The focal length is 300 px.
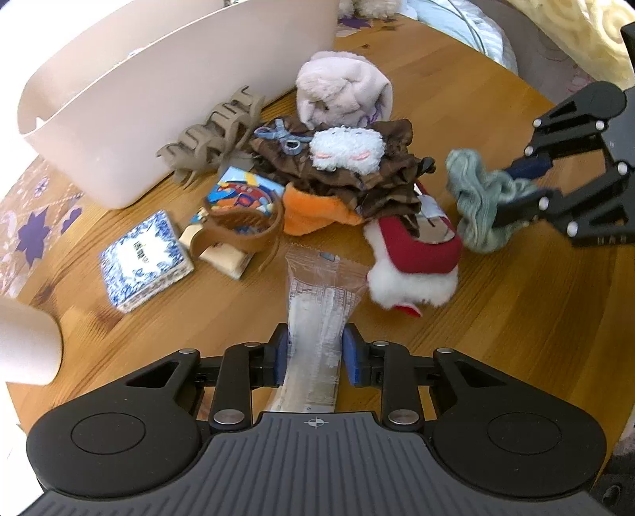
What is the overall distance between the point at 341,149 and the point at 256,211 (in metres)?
0.058

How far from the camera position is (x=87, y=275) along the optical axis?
0.183 m

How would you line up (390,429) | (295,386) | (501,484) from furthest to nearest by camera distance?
(295,386), (390,429), (501,484)

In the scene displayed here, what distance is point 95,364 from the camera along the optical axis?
0.161 m

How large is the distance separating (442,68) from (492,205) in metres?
0.231

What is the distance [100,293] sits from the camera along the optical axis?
0.589 ft

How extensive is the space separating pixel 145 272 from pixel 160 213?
0.044m

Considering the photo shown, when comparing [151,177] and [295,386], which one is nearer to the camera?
[295,386]

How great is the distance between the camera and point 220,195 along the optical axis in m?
0.165

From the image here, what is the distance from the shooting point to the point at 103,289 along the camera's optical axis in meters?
0.181

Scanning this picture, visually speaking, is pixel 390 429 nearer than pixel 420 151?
Yes

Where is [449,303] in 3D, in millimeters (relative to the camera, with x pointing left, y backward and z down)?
(-86, -178, 25)

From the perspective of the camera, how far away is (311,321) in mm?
129

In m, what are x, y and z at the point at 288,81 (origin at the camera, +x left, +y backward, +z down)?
(0.026, -0.229, -0.164)

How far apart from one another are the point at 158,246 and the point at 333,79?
15.9 centimetres

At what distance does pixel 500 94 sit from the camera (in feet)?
0.862

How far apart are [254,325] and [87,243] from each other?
0.168 m

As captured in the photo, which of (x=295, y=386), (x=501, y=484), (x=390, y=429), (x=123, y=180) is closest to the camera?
(x=501, y=484)

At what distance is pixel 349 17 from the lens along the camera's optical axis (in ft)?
0.984

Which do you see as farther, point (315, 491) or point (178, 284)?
point (178, 284)

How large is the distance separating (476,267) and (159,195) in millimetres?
246

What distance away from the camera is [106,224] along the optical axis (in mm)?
200

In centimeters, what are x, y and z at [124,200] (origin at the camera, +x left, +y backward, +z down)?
(15.1, -19.2, -5.1)
